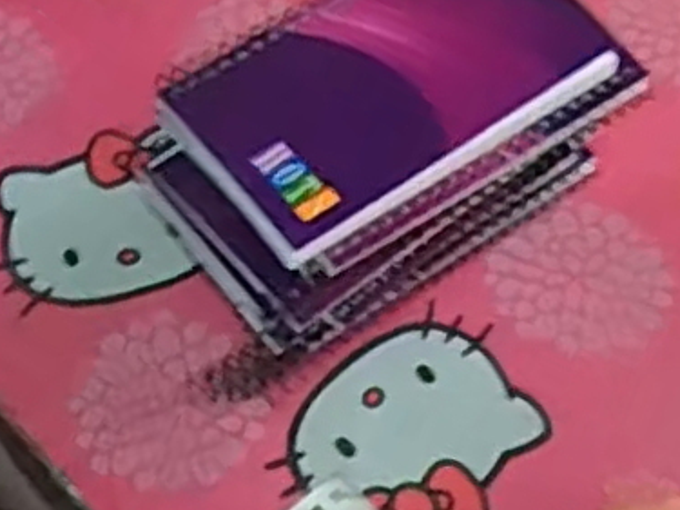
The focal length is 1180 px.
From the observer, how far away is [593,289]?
42.4cm

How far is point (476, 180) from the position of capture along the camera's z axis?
1.268 ft

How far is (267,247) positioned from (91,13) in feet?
0.583

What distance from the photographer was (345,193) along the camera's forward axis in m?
0.373

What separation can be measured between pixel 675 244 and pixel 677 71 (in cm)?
8.2

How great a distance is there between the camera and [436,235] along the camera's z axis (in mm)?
392

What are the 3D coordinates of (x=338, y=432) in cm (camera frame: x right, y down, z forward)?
(0.0, 6.0, 40.0)

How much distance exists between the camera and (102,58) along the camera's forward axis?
1.611ft

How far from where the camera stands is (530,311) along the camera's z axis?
1.381 ft

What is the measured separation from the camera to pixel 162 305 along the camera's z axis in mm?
434

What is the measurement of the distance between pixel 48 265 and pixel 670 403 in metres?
0.228

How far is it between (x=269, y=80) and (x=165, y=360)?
102mm

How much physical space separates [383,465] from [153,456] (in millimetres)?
77

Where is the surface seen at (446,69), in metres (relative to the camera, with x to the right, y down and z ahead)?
(0.037, -0.062, 0.404)

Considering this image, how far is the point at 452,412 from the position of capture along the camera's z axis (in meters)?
0.401

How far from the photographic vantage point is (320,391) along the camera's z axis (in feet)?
1.339

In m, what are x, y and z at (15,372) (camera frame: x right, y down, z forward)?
(-0.111, 0.041, 0.422)
